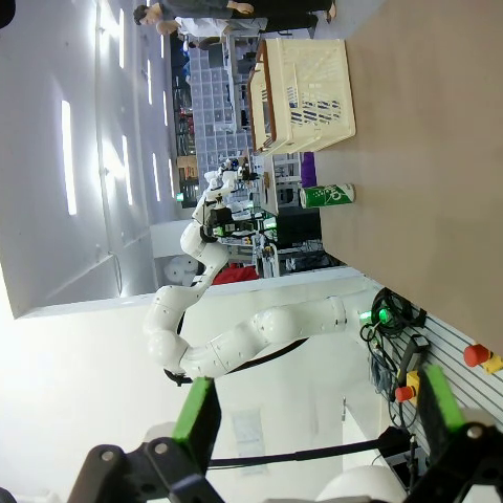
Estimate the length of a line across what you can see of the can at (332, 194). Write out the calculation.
Physical span ≈ 13.9 cm
Endpoints: (300, 199), (354, 192)
Span in the image = √((354 - 300)² + (199 - 192)²) = 54 px
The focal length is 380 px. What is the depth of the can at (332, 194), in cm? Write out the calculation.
Distance = focal length · physical span / span in the image = 380 · 13.9 / 54 = 97.8 cm
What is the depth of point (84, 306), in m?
2.035
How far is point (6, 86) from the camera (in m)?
1.926
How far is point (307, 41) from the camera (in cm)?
80.4
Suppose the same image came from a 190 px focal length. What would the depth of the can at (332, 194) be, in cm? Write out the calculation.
Distance = focal length · physical span / span in the image = 190 · 13.9 / 54 = 48.9 cm
